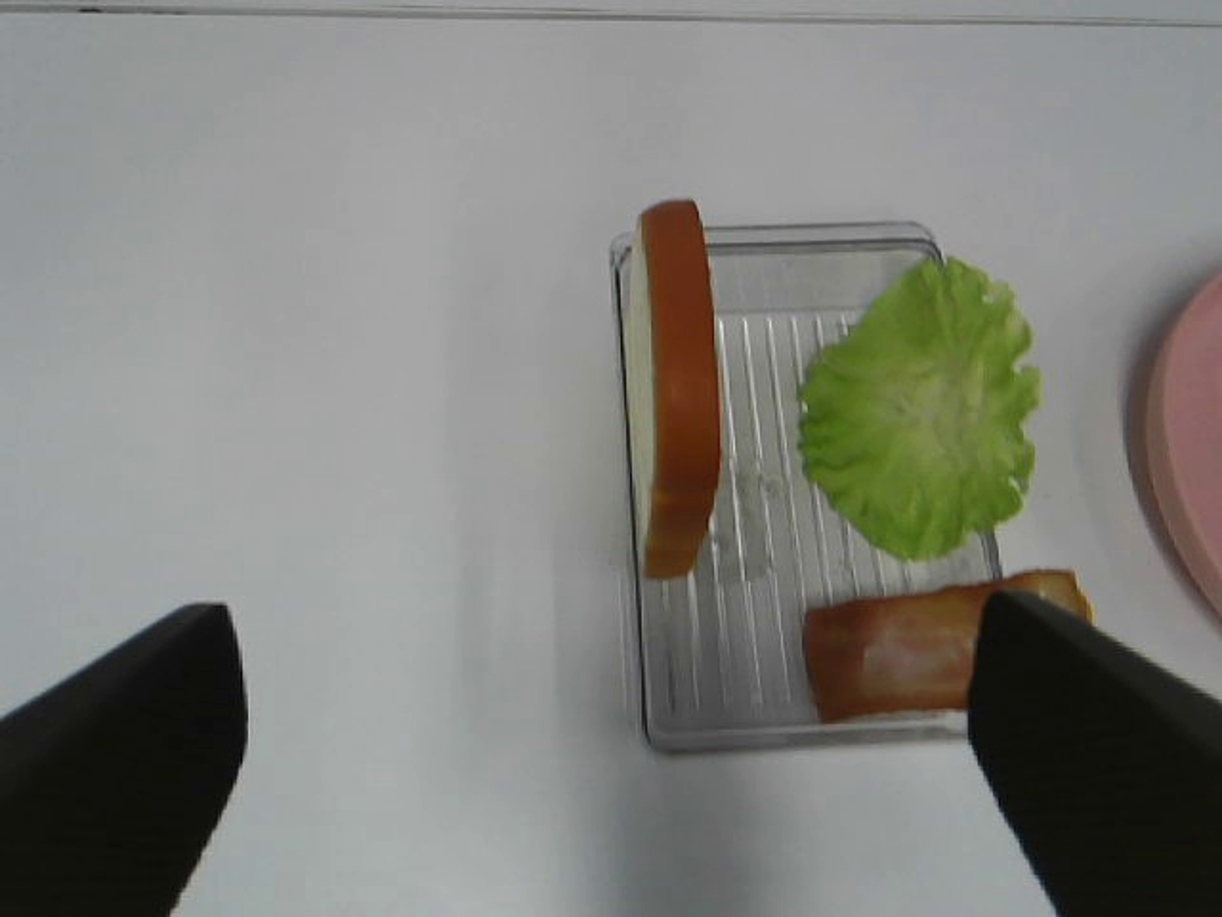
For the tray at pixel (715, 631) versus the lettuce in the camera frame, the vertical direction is down.
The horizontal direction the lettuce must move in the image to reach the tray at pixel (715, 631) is left.
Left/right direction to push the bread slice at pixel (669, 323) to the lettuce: right.
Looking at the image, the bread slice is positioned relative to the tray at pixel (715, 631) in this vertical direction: up.
